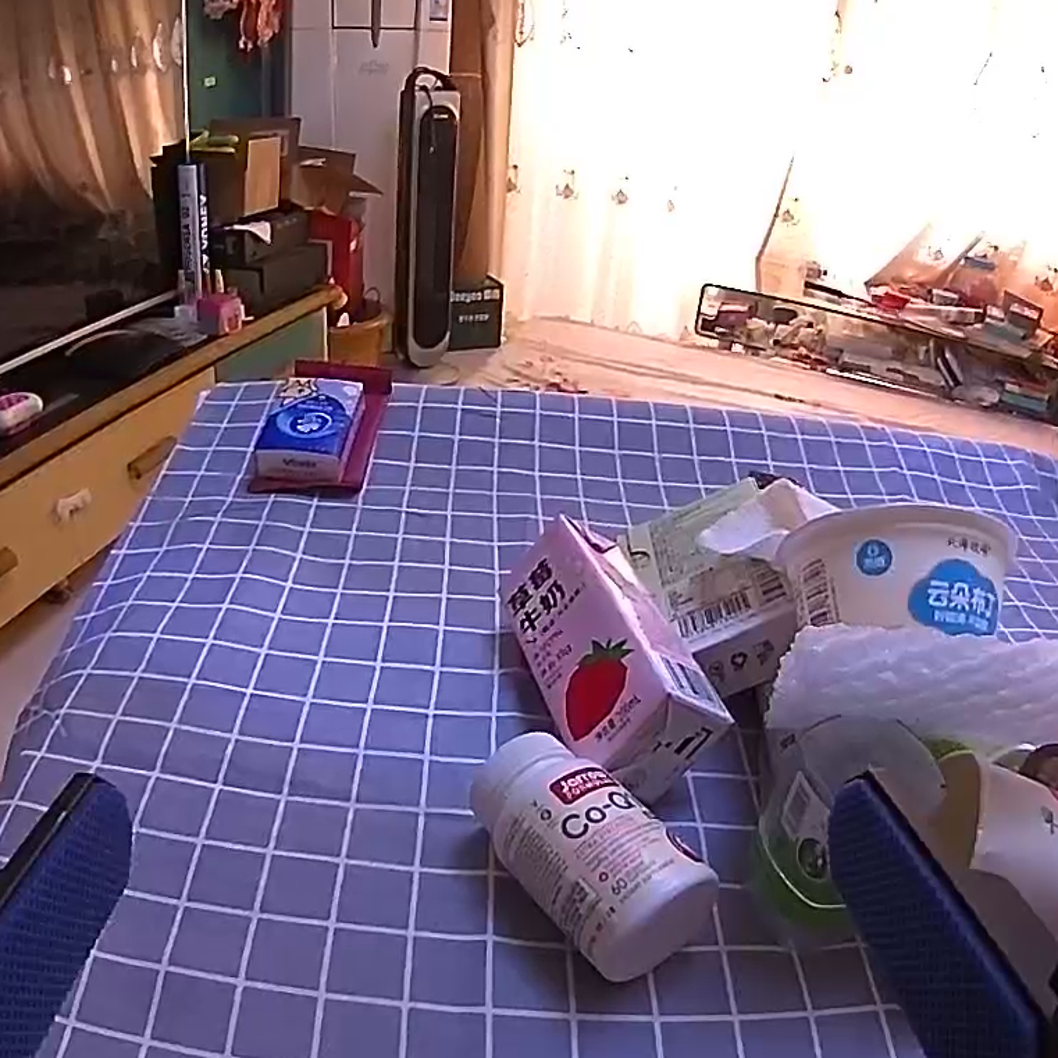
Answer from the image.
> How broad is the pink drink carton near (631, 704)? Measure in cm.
about 5.7 cm
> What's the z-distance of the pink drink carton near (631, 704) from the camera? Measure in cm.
about 29.4 cm
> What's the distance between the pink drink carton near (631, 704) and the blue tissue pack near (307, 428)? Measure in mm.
about 300 mm
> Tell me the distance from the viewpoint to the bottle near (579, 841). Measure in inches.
about 9.9 in
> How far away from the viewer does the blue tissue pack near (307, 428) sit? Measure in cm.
about 51.6 cm
